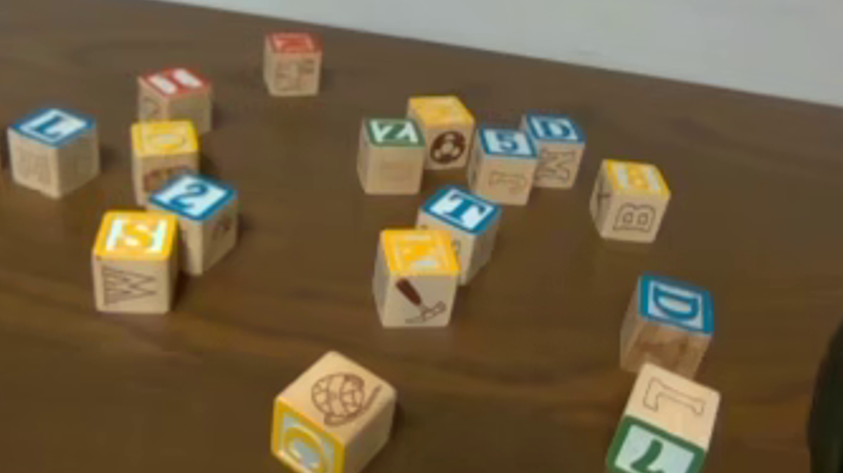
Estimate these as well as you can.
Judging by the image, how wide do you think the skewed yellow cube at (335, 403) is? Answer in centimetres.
3.8

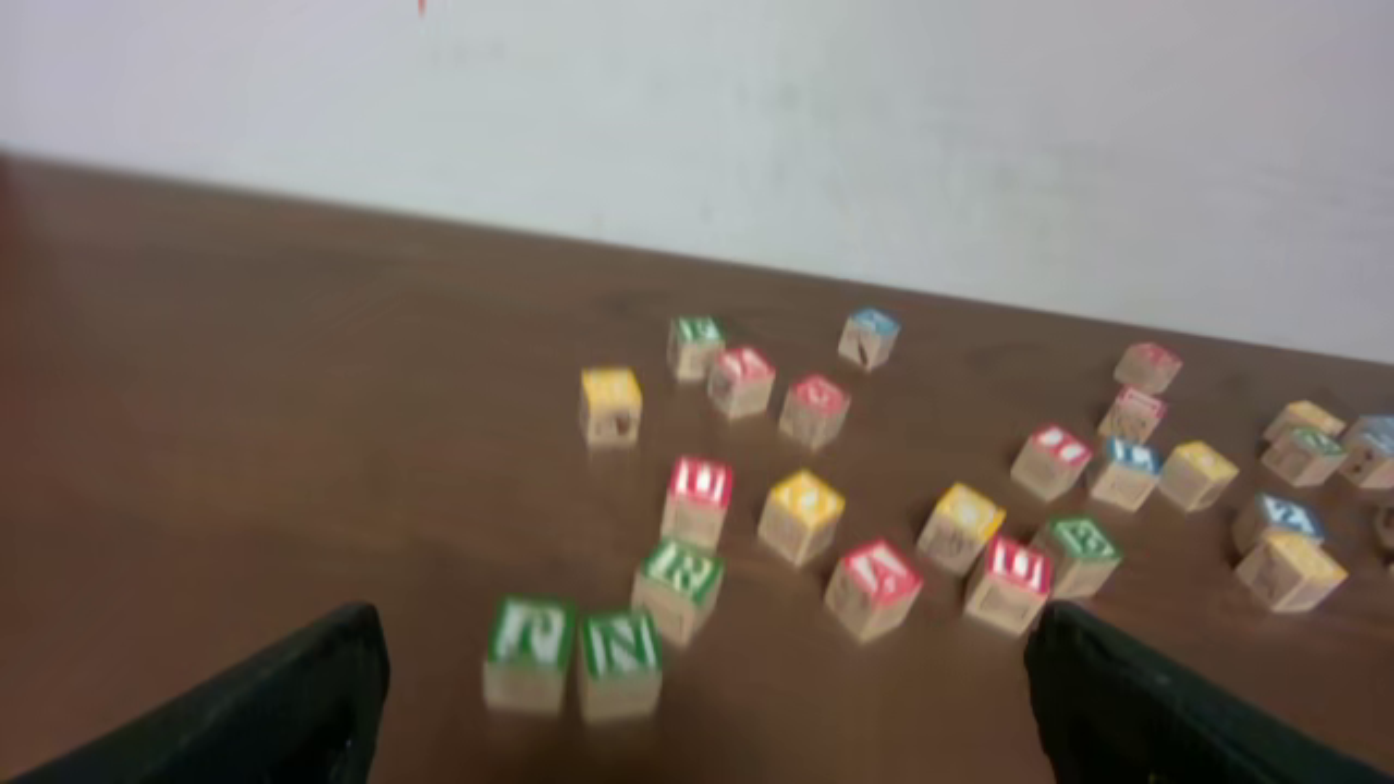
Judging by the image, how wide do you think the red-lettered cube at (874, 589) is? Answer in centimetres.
4.2

